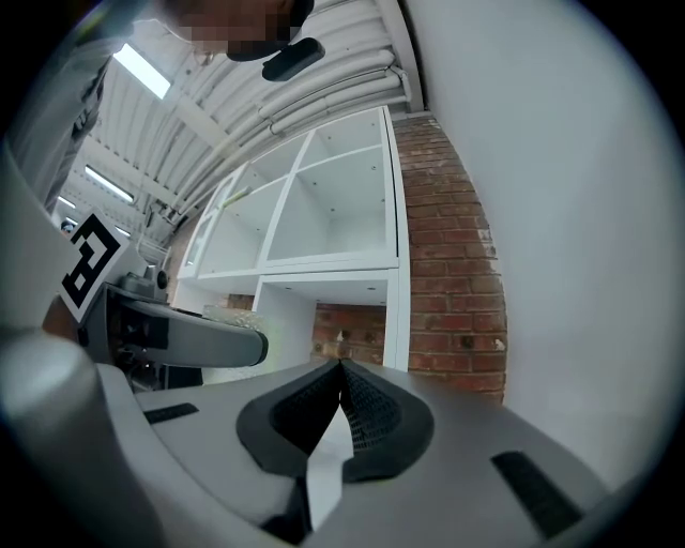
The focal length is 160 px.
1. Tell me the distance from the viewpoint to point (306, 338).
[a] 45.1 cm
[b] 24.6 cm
a
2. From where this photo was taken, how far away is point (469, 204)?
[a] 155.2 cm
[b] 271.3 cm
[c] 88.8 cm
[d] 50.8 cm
d
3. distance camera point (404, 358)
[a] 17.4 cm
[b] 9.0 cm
a
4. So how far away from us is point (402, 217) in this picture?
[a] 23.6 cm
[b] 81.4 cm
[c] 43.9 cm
a
